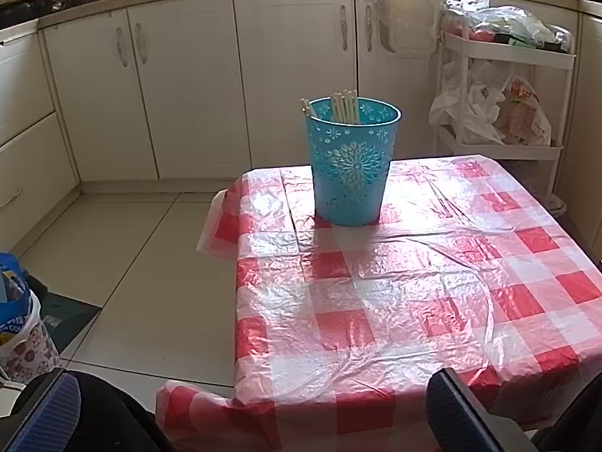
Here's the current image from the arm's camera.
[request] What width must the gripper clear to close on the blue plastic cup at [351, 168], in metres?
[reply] Roughly 0.117m
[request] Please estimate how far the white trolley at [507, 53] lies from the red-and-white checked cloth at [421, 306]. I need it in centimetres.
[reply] Roughly 81.9cm
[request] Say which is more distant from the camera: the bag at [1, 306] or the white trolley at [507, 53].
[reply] The white trolley
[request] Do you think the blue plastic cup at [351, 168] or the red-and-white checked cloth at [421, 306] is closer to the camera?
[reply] The red-and-white checked cloth
